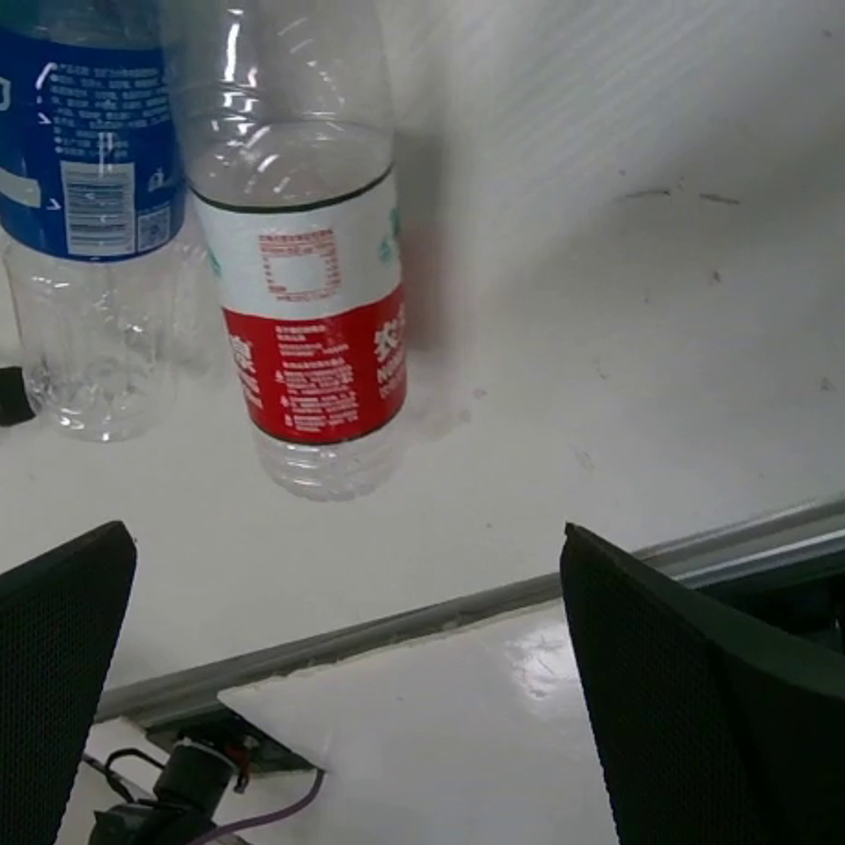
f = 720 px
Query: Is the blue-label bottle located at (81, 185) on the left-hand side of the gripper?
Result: yes
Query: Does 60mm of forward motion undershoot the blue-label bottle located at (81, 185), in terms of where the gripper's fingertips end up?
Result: yes
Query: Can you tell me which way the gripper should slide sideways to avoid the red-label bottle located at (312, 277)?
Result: right
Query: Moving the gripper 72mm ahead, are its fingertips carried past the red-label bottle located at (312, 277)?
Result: no
